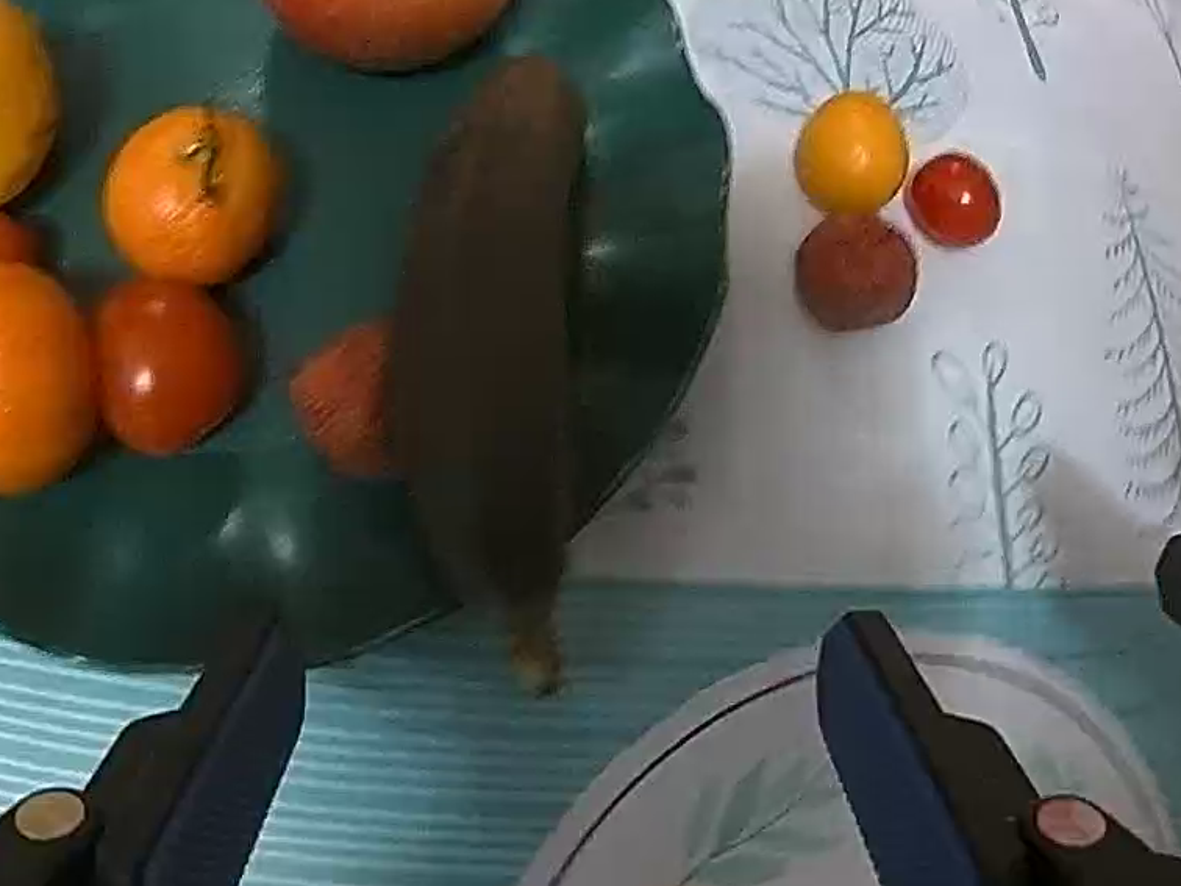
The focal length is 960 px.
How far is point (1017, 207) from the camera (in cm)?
28.1
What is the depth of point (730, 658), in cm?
21.4
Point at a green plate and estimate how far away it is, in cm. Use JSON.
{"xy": [181, 577], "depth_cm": 18.4}
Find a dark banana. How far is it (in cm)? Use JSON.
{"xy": [489, 342], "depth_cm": 17.0}
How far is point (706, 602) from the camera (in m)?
0.218
